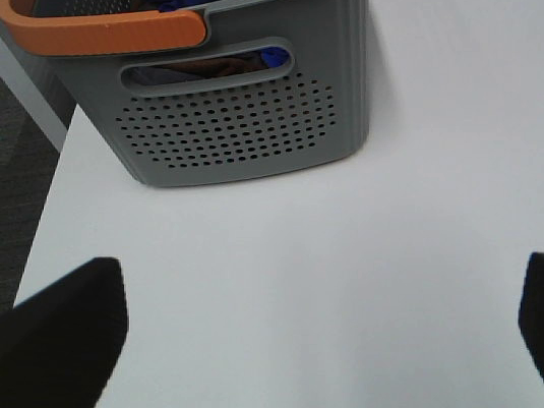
Sideways adjustment for the basket at x=244, y=120 in centimetres?
left by 5.8 centimetres
How much lateral travel brings the tool tip in line with the orange handle at x=96, y=31 in centimetres?
left by 13.7 centimetres
How far in front of the tool tip does the basket at x=244, y=120 sit along the tool axis, ignoring sideways offset in centimetres?
28.0 centimetres
